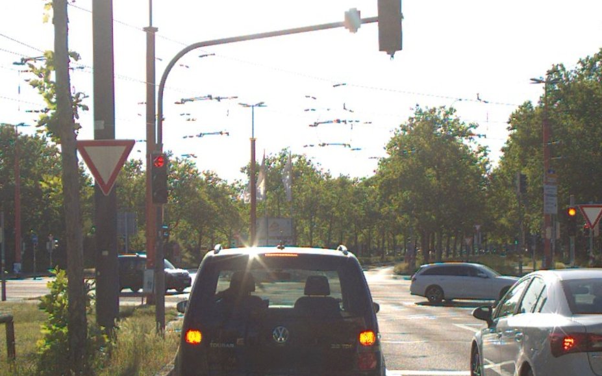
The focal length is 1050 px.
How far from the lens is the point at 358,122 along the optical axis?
39.0m

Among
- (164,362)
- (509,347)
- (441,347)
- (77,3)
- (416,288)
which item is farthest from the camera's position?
(416,288)

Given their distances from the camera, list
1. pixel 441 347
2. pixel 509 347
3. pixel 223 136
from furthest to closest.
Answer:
pixel 223 136 → pixel 441 347 → pixel 509 347

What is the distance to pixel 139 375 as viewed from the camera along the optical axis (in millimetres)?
12341

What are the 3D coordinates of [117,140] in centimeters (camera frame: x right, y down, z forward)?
(-254, -62, 1453)

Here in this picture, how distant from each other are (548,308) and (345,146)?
27.6 meters

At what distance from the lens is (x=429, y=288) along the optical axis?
4059 centimetres

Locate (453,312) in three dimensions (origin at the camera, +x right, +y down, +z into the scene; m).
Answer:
(4.88, 3.78, 33.39)

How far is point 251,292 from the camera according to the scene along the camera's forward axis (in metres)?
8.01

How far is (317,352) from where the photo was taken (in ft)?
26.3

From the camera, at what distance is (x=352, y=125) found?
36.6m

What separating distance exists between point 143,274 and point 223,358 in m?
32.4

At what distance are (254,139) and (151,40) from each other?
130ft

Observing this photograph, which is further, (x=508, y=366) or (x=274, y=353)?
(x=508, y=366)

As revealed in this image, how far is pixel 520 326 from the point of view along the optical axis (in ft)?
31.4

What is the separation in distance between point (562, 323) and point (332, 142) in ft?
93.6

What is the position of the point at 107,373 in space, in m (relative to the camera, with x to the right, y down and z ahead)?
(-2.28, 2.08, 12.23)

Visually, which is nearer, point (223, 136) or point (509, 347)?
point (509, 347)

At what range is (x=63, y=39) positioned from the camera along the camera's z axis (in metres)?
12.4

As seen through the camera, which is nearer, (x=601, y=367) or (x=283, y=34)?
(x=601, y=367)

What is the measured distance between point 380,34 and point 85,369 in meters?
7.67

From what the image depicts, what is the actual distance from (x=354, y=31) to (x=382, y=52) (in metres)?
0.57

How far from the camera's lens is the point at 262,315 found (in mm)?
9645
